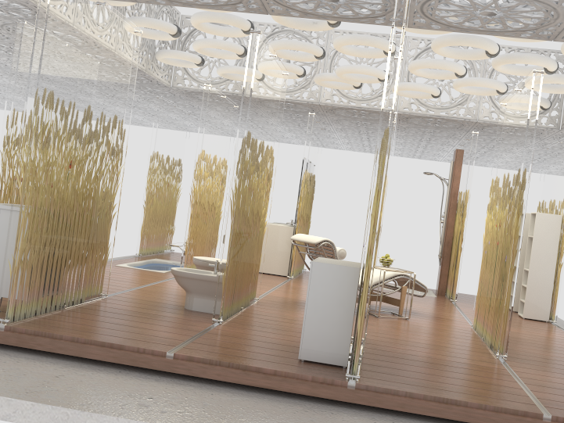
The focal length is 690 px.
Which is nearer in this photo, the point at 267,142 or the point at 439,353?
the point at 439,353

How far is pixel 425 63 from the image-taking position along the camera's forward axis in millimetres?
8369

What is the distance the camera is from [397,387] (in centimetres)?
461

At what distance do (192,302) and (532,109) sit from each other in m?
3.64

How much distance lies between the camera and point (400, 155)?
58.3ft

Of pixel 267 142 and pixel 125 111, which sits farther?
pixel 267 142

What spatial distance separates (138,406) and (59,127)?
7.71 feet

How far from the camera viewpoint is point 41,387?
4.16m

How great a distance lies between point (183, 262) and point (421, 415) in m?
5.34

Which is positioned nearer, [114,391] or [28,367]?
[114,391]

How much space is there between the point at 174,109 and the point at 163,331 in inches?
278

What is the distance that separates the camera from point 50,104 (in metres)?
5.13

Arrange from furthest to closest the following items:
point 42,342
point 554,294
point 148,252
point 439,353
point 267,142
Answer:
point 148,252
point 554,294
point 267,142
point 439,353
point 42,342

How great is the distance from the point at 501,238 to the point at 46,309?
4.18 meters

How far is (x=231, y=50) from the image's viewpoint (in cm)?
892

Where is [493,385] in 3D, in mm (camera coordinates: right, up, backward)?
(1549, -1269, -5063)

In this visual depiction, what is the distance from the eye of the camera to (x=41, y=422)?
12.7ft

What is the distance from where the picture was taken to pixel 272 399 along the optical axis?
453cm

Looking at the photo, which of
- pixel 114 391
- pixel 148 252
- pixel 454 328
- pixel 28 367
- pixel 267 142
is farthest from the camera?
pixel 148 252

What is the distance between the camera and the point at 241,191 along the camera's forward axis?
616cm

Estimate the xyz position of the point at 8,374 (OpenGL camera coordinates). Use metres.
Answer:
(-1.70, -1.01, -4.35)

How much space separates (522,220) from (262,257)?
2.86 metres

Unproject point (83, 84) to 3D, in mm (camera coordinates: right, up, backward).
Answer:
(-1604, 1030, -5611)
